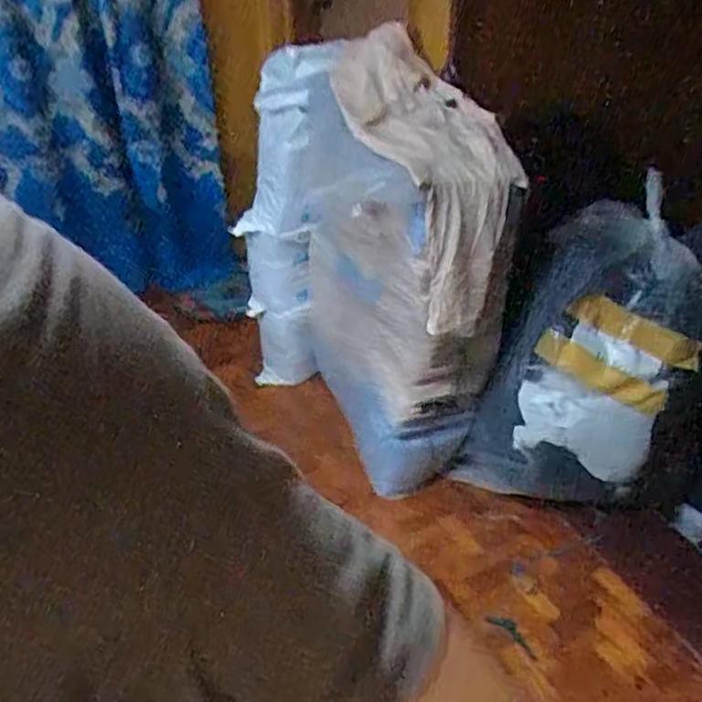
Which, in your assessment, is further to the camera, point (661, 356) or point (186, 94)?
point (186, 94)

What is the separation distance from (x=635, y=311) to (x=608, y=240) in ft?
0.72

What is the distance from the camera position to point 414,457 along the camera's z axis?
5.949 ft

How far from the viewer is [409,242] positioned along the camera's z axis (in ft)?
4.52

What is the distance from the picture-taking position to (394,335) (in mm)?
1609

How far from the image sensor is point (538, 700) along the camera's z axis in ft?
4.71

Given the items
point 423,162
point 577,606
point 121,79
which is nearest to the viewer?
point 423,162

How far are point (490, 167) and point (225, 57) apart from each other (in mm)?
1222

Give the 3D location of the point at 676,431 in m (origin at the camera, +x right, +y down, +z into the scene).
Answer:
(0.753, 0.187, 1.582)

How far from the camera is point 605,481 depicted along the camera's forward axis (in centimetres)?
167.7

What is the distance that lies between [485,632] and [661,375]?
715 mm

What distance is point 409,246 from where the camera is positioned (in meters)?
1.39

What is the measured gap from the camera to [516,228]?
55.38 inches

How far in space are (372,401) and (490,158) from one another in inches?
29.21

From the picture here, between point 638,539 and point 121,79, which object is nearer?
point 638,539

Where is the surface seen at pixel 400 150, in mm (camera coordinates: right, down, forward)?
(93, -375, 1280)

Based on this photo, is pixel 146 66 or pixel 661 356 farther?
pixel 146 66

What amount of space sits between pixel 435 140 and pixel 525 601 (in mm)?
1032

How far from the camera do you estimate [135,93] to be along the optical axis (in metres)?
2.05

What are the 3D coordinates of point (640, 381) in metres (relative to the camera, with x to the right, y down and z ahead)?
(0.658, 0.070, 1.558)

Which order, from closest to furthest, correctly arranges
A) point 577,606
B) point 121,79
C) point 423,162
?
point 423,162
point 577,606
point 121,79

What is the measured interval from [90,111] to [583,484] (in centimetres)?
176.5

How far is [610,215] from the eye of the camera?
5.074 feet
